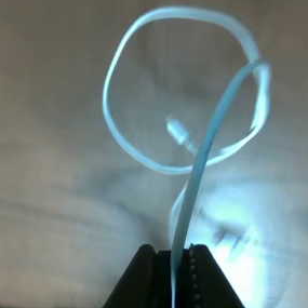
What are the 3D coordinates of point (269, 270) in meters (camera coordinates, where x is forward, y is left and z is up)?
(0.345, -0.115, -0.116)

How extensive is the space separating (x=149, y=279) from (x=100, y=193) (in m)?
0.278

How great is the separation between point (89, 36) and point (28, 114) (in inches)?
3.73

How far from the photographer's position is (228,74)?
0.958 ft

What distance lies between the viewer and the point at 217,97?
0.984 ft

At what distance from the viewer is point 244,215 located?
331 mm

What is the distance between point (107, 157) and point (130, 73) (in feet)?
0.270

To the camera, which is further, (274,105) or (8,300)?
(8,300)

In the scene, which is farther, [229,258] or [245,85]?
[229,258]

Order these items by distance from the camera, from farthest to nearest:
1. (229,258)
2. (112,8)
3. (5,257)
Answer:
1. (5,257)
2. (229,258)
3. (112,8)

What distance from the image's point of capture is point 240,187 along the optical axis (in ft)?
1.059

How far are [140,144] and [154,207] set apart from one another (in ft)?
0.214

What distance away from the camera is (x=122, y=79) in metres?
0.309

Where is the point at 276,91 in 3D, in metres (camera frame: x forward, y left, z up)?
(0.290, -0.104, 0.053)

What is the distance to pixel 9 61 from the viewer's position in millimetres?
320

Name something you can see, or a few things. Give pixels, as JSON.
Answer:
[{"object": "white cable", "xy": [199, 157]}]

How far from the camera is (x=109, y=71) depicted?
0.308 m

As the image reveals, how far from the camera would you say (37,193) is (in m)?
0.359
